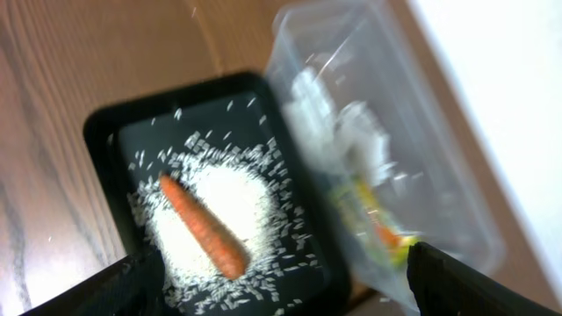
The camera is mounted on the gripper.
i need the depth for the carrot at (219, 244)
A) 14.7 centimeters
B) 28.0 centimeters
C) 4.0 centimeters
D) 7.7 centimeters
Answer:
B
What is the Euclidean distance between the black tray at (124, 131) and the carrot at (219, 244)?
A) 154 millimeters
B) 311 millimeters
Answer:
A
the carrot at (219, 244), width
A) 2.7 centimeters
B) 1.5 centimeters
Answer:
A
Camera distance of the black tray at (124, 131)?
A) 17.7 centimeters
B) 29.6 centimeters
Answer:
B
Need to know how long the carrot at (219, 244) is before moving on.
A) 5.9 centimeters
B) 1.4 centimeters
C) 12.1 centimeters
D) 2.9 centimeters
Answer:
C
